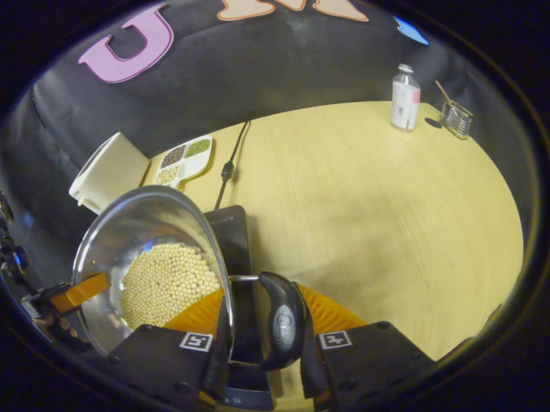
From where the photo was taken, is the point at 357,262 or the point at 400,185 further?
the point at 400,185

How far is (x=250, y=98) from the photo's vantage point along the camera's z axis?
394 mm

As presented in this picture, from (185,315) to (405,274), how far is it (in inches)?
9.64

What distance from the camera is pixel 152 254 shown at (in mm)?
210

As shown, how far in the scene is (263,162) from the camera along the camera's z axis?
0.349 metres

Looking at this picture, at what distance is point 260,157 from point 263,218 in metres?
0.155

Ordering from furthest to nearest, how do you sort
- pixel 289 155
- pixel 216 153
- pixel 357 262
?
1. pixel 216 153
2. pixel 289 155
3. pixel 357 262

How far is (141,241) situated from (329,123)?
0.459 metres

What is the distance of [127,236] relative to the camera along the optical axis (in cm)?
20.6

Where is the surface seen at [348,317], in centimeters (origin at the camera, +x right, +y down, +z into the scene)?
(4.5, 7.4, 8.3)

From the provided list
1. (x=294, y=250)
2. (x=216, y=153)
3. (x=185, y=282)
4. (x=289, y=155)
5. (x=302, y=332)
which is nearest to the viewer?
(x=302, y=332)

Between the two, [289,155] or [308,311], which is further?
[289,155]

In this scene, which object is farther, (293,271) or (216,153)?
(216,153)

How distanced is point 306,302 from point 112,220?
0.887 ft

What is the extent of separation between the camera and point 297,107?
43.7 cm

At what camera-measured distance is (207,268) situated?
18.6cm

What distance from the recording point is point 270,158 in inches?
13.74

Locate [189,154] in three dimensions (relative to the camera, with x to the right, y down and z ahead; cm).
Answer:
(-20.8, -14.6, 39.9)

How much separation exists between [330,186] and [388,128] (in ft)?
0.824

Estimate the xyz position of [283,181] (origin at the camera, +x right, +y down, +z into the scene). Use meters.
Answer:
(0.015, -0.047, 0.309)

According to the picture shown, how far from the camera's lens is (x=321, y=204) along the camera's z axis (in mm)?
268

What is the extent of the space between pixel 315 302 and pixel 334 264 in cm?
11.8

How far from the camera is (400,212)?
0.747 feet
